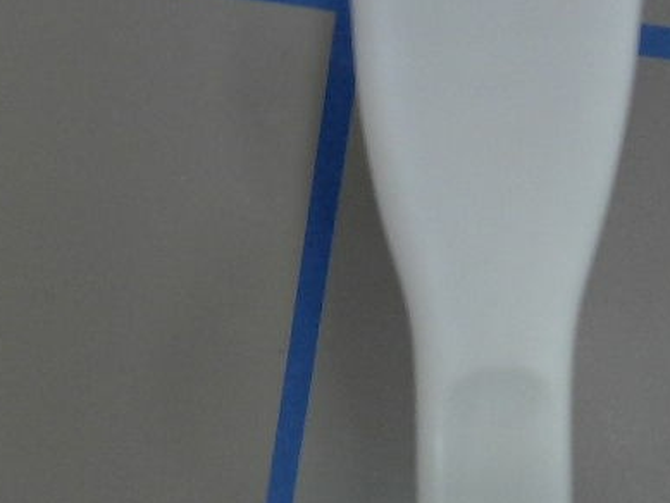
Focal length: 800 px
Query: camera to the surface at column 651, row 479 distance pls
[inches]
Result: Estimated at 10.5 inches.
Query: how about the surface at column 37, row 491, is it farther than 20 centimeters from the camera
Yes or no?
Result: Yes
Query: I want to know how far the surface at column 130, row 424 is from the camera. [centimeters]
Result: 30.4 centimeters.
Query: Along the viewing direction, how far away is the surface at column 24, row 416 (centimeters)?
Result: Close to 31.2 centimeters.
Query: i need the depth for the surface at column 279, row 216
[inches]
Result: The surface at column 279, row 216 sits about 11.1 inches away.
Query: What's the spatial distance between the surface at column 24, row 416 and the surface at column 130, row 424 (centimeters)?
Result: That's roughly 4.1 centimeters.
